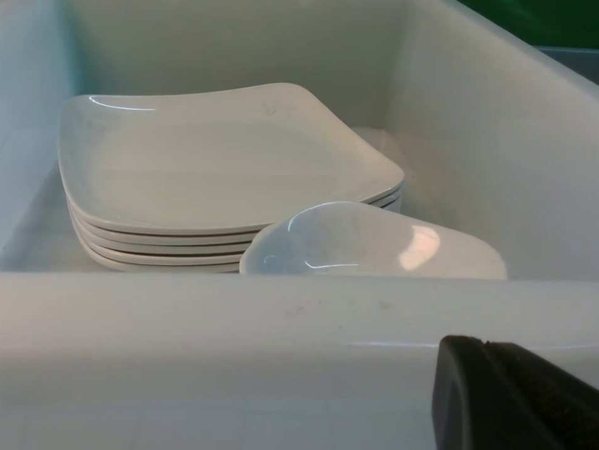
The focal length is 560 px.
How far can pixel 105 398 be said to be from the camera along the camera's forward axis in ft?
0.420

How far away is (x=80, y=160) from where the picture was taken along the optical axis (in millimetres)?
404

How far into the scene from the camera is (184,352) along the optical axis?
126 millimetres

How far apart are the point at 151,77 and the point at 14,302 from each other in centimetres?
49.3

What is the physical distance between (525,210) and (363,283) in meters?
0.239

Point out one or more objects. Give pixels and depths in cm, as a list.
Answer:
- white bin (246, 312): 13.6 cm

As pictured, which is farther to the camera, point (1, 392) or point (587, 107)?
point (587, 107)

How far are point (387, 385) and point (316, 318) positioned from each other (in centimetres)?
2.2

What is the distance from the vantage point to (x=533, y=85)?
0.356 meters

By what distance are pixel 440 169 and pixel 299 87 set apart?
0.170 m

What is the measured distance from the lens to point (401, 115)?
0.581 meters

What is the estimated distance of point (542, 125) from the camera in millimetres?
344

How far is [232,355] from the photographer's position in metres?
0.128

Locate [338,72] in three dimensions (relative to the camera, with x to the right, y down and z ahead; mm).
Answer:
(41, -160, 597)

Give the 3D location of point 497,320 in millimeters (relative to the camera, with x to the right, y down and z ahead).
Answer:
(51, 25, 147)

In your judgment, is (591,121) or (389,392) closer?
(389,392)

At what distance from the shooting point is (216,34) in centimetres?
56.7

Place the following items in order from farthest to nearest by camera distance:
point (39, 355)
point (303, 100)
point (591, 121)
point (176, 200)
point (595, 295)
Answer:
point (303, 100)
point (176, 200)
point (591, 121)
point (595, 295)
point (39, 355)
